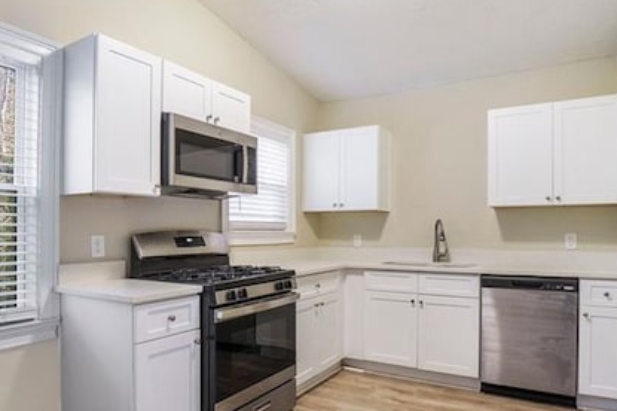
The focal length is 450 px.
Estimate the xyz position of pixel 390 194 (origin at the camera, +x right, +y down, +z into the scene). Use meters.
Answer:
(0.78, -0.10, 4.18)

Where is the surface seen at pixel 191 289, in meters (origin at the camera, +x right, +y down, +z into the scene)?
(-0.58, 0.42, 2.22)

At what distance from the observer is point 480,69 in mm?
3710

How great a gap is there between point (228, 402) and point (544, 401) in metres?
2.16

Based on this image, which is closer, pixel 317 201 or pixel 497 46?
pixel 497 46

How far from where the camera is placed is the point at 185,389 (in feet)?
7.15

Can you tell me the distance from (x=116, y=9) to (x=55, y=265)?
1.49 m

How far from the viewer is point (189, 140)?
2660mm

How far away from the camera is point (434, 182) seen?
4010 mm

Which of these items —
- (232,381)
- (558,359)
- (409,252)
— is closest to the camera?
(232,381)

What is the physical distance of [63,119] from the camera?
239cm

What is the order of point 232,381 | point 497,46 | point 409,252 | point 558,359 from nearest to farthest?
point 232,381 → point 558,359 → point 497,46 → point 409,252

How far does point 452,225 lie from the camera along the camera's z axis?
3.89m

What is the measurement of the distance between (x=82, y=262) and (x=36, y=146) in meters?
0.63

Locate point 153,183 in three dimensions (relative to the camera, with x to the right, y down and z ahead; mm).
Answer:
(-839, -113, 2492)

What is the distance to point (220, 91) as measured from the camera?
2.96m

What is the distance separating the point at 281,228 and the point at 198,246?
113 cm

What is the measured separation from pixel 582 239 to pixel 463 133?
1296mm

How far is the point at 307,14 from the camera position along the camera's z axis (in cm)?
329

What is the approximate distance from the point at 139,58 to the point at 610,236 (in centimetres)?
345

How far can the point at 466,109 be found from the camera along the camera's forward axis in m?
3.90

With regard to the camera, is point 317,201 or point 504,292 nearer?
point 504,292
